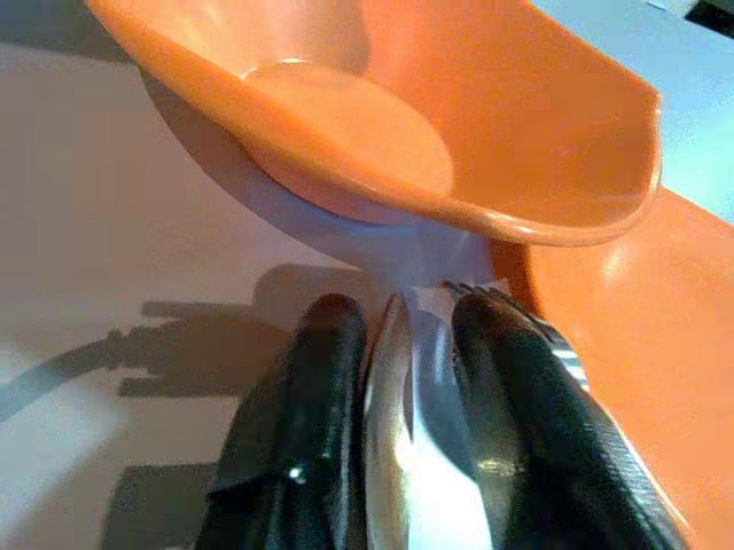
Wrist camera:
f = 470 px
Give me the range from the camera to the spot at x=462, y=33. Estimated at 19.4 cm.
Depth reading at the spot at x=62, y=108? 13.4 cm from the camera.
Which is closer: the spot at x=609, y=75, the spot at x=138, y=446? The spot at x=138, y=446 is the nearer one.
Does the camera see the spot at x=393, y=191 from a shorter distance than the spot at x=108, y=227? Yes.
how far away is the spot at x=547, y=233 from the camera in this shot Roughly 10.8 cm.
